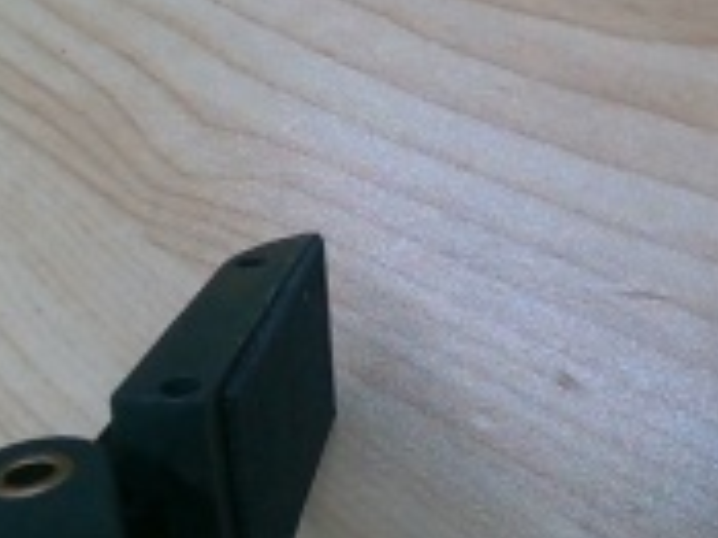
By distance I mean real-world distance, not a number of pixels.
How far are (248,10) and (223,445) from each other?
9.2 centimetres

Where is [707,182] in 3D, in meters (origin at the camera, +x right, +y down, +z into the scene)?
(0.048, -0.012, 0.117)

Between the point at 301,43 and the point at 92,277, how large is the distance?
46mm

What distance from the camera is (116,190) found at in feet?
0.423

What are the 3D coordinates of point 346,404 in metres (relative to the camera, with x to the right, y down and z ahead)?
(-0.001, 0.016, 0.109)

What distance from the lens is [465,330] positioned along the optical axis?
0.111m

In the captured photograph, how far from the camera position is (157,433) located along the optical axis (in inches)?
2.66

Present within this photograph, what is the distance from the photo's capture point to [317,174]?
12.6 cm

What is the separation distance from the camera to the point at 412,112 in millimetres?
129

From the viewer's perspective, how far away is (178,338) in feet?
0.249

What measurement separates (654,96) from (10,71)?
95mm

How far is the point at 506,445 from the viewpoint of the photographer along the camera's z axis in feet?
0.338

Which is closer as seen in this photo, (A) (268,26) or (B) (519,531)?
(B) (519,531)

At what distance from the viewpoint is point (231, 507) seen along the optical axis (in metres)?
0.069

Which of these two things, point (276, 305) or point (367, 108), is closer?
point (276, 305)

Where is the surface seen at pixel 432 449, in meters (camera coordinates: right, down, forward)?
(0.009, 0.021, 0.104)

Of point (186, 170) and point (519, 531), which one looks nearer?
point (519, 531)

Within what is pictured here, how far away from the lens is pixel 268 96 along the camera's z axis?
0.134 m

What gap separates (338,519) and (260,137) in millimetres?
56

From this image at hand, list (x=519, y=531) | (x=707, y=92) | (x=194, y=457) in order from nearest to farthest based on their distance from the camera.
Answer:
(x=194, y=457) → (x=519, y=531) → (x=707, y=92)

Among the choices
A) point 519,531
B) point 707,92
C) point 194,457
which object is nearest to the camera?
point 194,457

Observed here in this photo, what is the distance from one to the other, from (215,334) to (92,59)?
0.264ft
